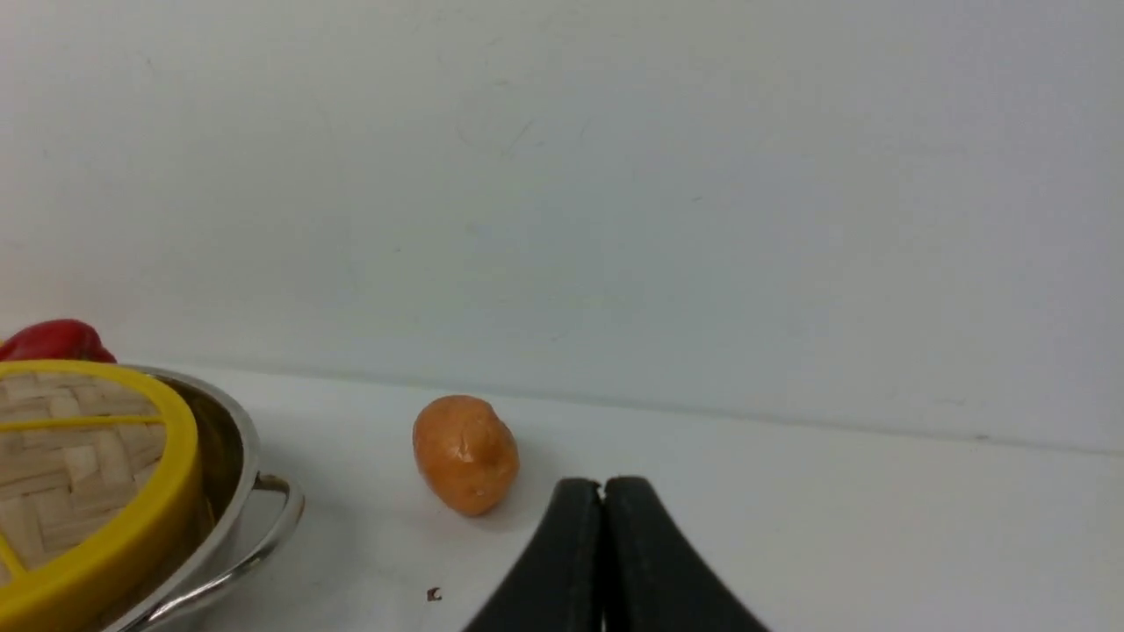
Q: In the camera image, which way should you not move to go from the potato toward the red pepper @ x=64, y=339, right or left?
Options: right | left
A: right
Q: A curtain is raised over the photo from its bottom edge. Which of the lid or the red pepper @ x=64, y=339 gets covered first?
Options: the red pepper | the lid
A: the lid
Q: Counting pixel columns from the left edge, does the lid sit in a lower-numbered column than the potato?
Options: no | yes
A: yes
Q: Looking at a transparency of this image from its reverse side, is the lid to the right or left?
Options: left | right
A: right
